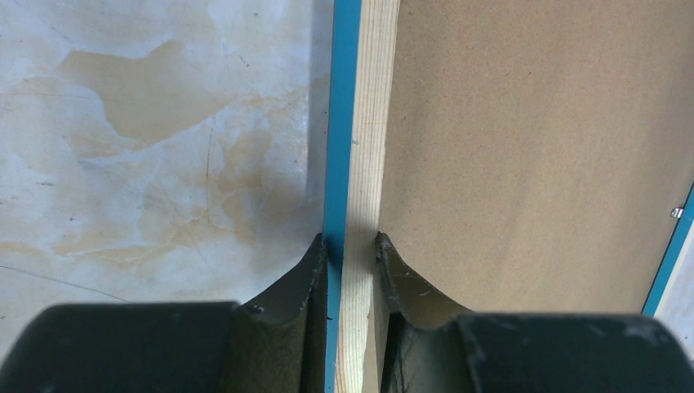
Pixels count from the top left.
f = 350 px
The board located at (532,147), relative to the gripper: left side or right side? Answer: Right.
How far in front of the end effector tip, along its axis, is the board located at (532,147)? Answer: Roughly 6 cm.
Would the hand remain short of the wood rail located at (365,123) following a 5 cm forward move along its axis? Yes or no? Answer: No.
